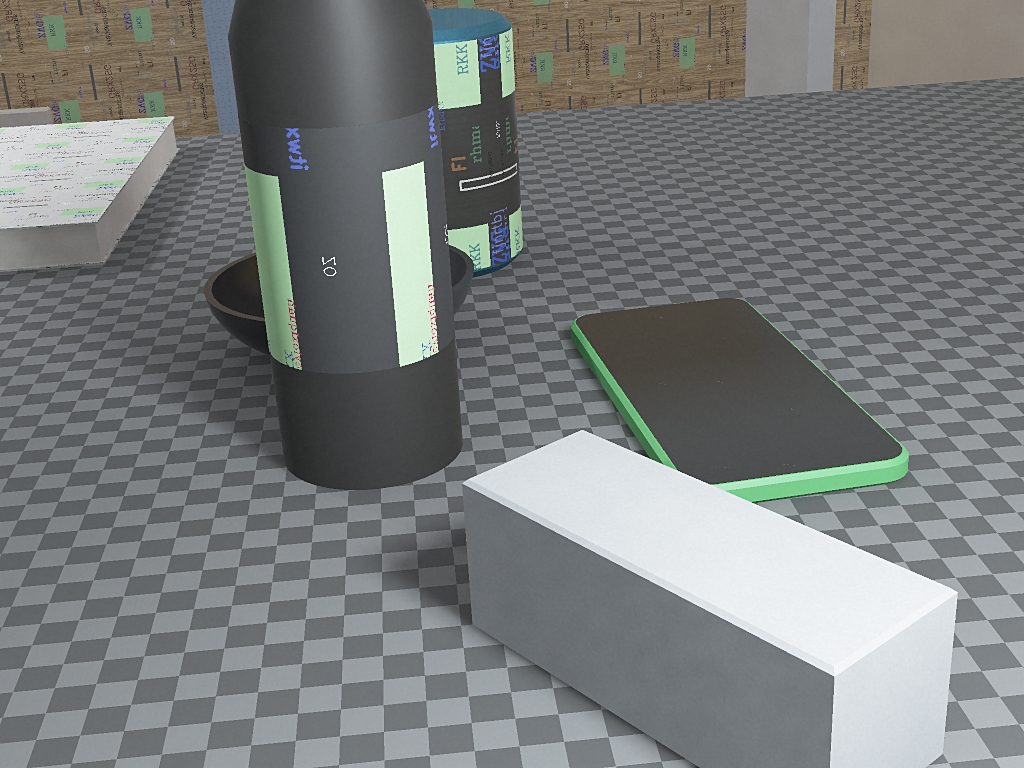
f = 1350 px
Q1. What's the distance to the block near (707, 613) from the camera position?
A1. 27.8 centimeters

Q2. What's the distance to the phone near (734, 401) from the camera position?
A2. 45.3 centimeters

Q3. What's the distance to pixel (829, 302) from the camera position?
A3. 55.7 centimeters

Q4. What's the distance to pixel (70, 438) from the camera position?
A4. 47.2 centimeters

Q5. What's the distance to pixel (339, 311) from the camera position?
A5. 40.2 centimeters

Q6. What's the distance to pixel (878, 462) from the camera position?
A6. 40.8 centimeters

Q7. Compute the depth of pixel (598, 358) in camera coordinates.
A7. 49.4 centimeters

Q8. Find the depth of pixel (700, 674).
A8. 28.5 centimeters

